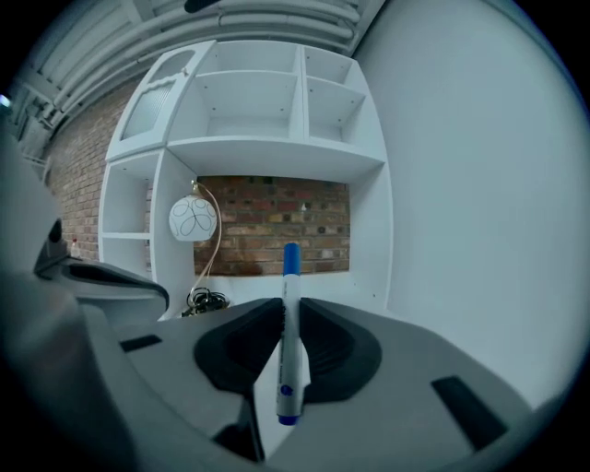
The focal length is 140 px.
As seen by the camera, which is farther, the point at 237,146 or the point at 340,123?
the point at 340,123

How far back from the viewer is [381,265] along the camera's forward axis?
0.435 m

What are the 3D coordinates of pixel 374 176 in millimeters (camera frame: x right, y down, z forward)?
(302, -201, 454)

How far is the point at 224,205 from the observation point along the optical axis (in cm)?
59.4

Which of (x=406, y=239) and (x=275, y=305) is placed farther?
(x=406, y=239)

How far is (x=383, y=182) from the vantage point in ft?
1.353

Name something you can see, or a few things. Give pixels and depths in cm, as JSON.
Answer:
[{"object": "marker", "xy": [289, 341], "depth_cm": 9.4}]

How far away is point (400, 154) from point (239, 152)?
1.648 feet

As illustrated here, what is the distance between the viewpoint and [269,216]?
0.630 m

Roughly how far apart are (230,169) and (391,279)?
0.702 m

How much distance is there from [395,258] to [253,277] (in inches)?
20.67

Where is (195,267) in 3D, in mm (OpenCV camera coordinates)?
(-460, 175, 564)

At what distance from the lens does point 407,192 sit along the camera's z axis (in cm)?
33.9

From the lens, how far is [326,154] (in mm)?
390

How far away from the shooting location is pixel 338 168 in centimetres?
47.9

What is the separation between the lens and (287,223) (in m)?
0.644

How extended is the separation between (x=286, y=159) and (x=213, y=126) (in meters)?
0.448

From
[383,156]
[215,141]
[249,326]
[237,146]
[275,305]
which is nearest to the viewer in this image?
[249,326]
